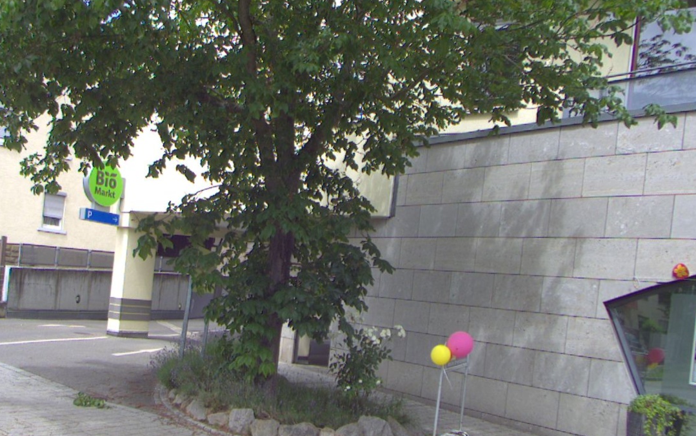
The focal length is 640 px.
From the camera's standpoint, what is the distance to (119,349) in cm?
1207

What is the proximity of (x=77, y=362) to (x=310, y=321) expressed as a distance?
5033mm

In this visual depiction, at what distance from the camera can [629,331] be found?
343 inches

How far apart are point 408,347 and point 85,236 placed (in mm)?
20827

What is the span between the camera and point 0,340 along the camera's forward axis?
35.7 ft

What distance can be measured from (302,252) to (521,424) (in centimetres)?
408

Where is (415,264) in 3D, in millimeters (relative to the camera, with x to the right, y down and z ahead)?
(1087, 764, 10933)

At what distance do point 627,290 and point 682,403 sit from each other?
1.47 m

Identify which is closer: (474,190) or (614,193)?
(614,193)

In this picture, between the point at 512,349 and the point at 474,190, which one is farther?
the point at 474,190

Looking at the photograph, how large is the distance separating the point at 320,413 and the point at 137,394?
2642 mm

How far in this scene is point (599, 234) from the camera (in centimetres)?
901

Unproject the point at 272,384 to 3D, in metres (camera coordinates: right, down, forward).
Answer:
(-0.88, 1.88, 7.30)

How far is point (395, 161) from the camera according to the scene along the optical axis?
21.6ft

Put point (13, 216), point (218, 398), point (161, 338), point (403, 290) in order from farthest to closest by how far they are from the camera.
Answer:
point (13, 216)
point (161, 338)
point (403, 290)
point (218, 398)

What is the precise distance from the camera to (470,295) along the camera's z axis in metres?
10.1

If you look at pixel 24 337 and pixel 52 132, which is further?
pixel 24 337

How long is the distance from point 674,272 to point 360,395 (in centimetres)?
408

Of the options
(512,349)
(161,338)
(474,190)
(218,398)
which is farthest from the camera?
(161,338)

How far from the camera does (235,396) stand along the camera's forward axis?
7.22 m

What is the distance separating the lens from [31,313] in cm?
1564

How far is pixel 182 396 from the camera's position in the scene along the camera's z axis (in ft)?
25.2

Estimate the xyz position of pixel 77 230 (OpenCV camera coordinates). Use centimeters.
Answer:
(-1194, 44, 2691)
